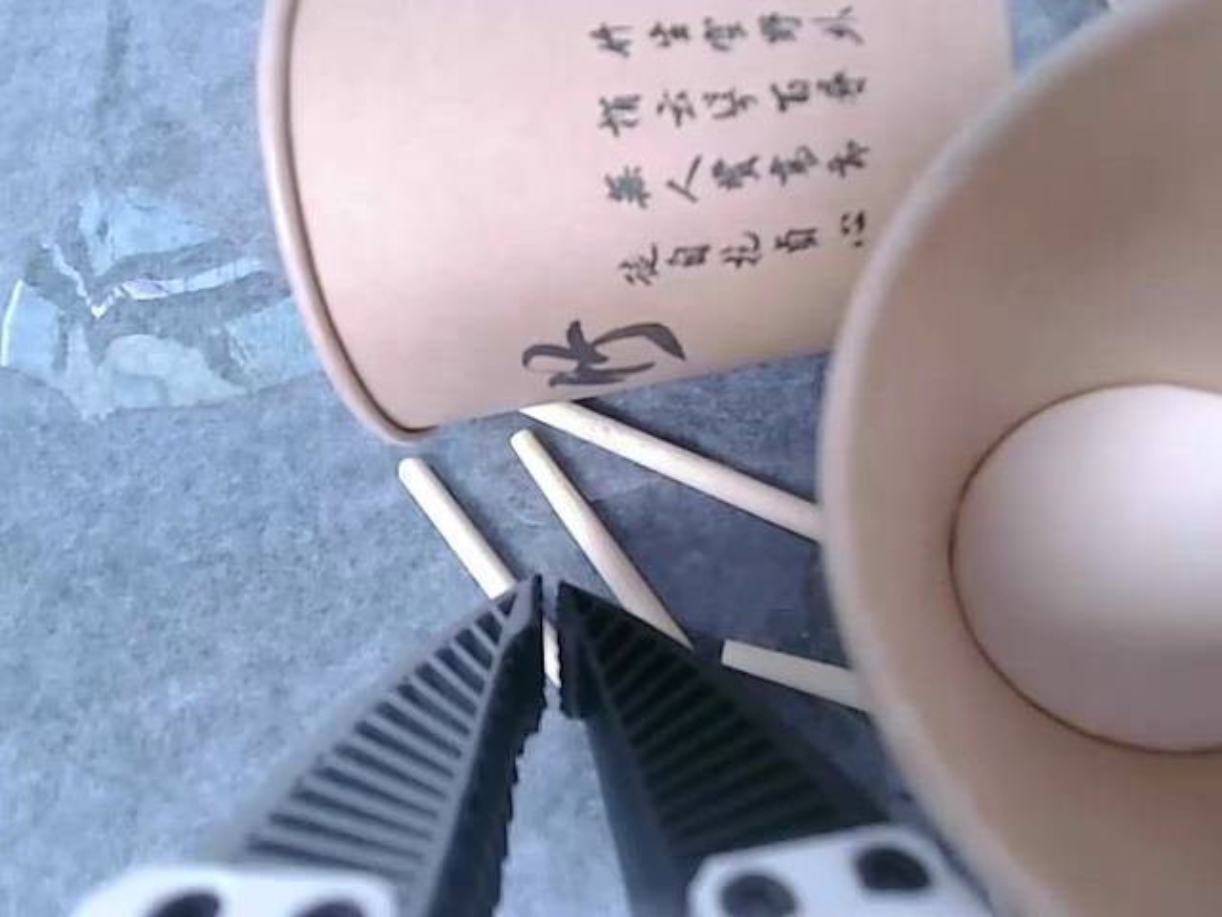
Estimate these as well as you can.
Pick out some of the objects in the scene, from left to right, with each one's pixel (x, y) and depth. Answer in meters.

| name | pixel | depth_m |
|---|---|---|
| wooden stick | [434, 499] | 0.164 |
| beige paper cup | [480, 207] | 0.105 |
| wooden stick | [627, 585] | 0.154 |
| wooden stick | [743, 491] | 0.152 |
| wooden stick | [823, 681] | 0.143 |

